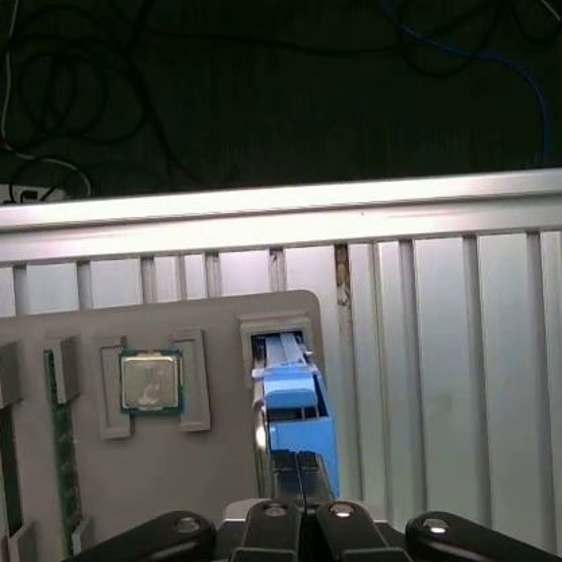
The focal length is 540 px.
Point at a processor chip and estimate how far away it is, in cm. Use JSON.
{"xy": [151, 384], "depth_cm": 30.8}
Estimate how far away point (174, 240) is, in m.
0.329
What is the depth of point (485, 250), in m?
0.330
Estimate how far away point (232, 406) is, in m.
0.320
